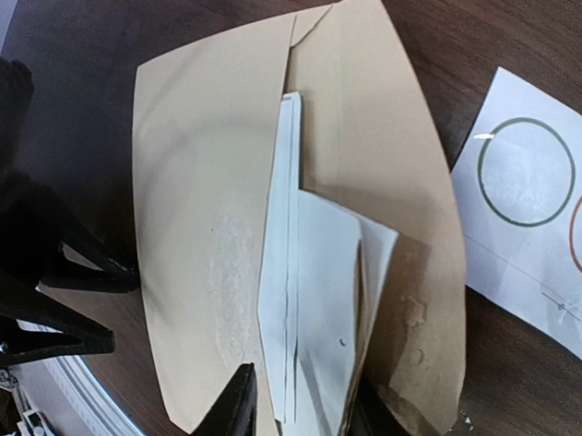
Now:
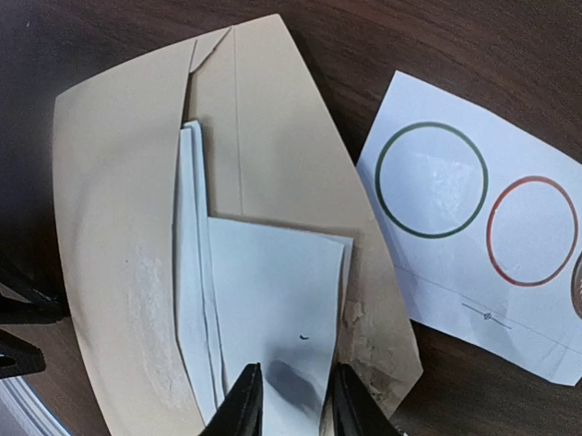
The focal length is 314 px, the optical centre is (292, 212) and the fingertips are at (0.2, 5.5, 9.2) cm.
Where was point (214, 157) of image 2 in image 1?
[314, 129]
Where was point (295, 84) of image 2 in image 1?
[391, 63]
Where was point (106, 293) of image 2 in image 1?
[186, 263]
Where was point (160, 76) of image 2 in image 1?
[259, 48]
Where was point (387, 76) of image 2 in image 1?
[491, 72]
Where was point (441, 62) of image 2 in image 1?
[539, 63]
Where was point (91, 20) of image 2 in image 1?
out of view
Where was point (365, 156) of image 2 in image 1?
[470, 144]
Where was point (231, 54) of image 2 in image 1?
[333, 31]
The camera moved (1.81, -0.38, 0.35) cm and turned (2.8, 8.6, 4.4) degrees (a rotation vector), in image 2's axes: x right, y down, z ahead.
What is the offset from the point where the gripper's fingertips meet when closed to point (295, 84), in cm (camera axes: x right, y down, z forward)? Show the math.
Match in image 1: (391, 63)
Lens distortion: too large to triangulate
Depth ≈ 9.0 cm
Right of the camera ≈ 0.1 cm
Down from the camera ≈ -3.9 cm
Offset = (right, down, depth) - fingertips = (0.1, -3.9, 9.0) - (0.2, 5.5, 9.2) = (-0.1, -9.4, -0.2) cm
Between the fingers? no
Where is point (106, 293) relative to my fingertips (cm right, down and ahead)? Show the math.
Match in image 1: (186, 263)
Lens distortion: too large to triangulate
Depth ≈ 12.1 cm
Right of the camera ≈ -8.4 cm
Down from the camera ≈ 3.6 cm
Offset = (right, down, depth) - fingertips = (-8.4, 3.6, 12.1) - (0.2, 5.5, 9.2) = (-8.6, -1.9, 2.9) cm
Between the fingers? no
